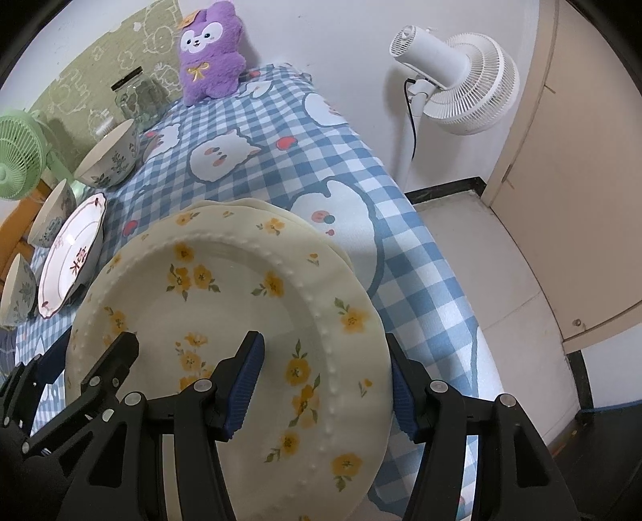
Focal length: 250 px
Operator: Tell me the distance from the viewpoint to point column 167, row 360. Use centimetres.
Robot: The depth is 12.7 centimetres.
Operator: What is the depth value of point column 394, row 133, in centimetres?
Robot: Approximately 67.3 centimetres.
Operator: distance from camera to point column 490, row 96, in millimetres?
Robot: Roughly 280 millimetres.
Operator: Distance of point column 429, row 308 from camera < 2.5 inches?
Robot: nope
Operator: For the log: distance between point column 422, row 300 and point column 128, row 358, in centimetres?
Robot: I get 18.4 centimetres.
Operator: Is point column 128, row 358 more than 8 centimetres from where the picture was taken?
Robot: yep
